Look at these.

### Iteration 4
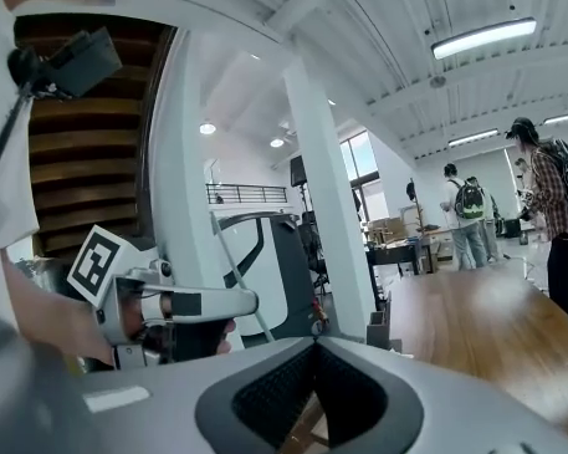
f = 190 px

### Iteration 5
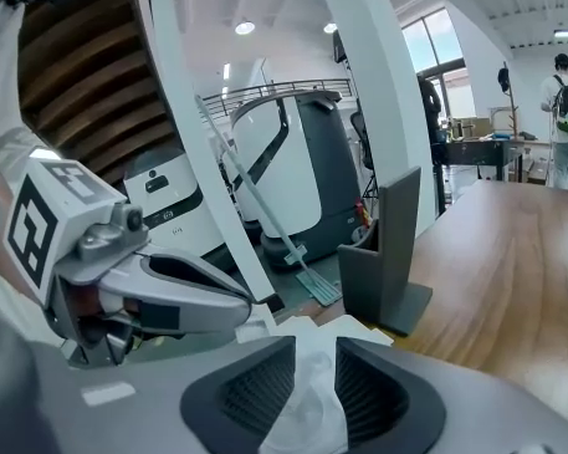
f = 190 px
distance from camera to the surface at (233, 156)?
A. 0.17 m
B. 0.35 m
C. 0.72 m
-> C. 0.72 m
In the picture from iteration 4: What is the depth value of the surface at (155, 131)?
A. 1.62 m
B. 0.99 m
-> A. 1.62 m
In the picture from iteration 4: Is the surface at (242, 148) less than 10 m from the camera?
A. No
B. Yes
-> B. Yes
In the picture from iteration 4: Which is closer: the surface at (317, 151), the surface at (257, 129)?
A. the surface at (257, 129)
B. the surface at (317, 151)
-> B. the surface at (317, 151)
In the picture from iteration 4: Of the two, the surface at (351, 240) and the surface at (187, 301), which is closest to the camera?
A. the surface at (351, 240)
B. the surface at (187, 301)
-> B. the surface at (187, 301)
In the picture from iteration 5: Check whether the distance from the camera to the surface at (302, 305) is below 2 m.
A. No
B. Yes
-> B. Yes
